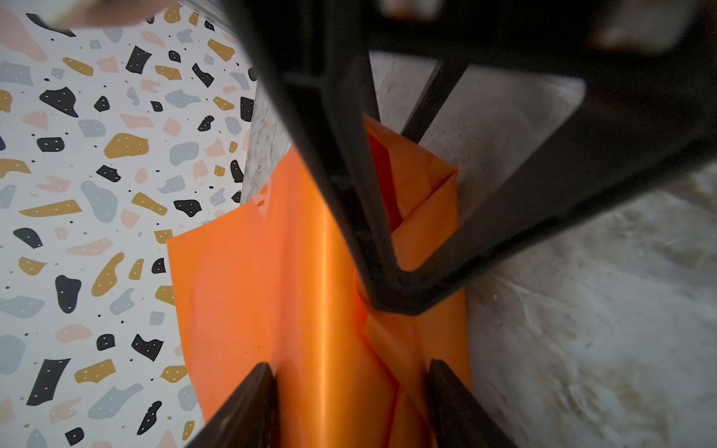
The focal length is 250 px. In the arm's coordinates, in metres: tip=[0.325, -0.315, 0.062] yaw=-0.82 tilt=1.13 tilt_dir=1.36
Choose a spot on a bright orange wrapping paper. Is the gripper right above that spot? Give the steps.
Bright orange wrapping paper: pixel (267, 299)
Where the gripper would land: (435, 365)
Offset right in the picture ≈ -0.029 m
Offset up in the picture ≈ 0.027 m
Picture right, in the arm's axes = (cos(yaw), sin(yaw)) = (cos(-0.82), sin(-0.82)) = (0.682, -0.731)
Picture up, in the arm's axes = (-sin(yaw), cos(yaw)) = (0.731, 0.682)
Move = offset right * picture right + offset up * picture up = -0.029 * (0.682, -0.731) + 0.027 * (0.731, 0.682) = (0.000, 0.040) m
New position = tip + move = (0.325, -0.315) + (0.000, 0.040) = (0.325, -0.275) m
Length of the move = sqrt(0.000^2 + 0.040^2) = 0.040 m
Lined up (within 0.02 m)? 0.040 >= 0.02, so no
